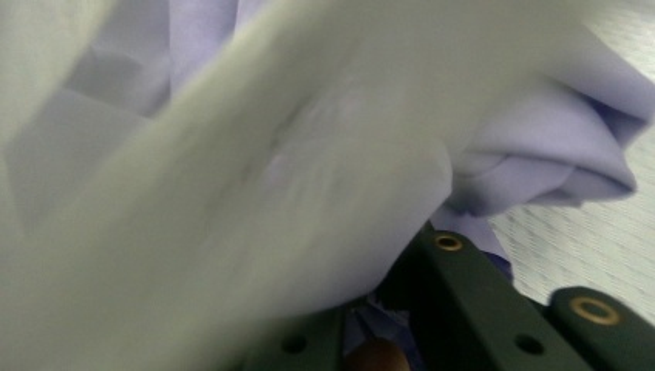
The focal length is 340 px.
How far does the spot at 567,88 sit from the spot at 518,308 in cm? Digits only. 9.1
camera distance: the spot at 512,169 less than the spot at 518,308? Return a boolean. False
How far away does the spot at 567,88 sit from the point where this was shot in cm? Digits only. 11.1
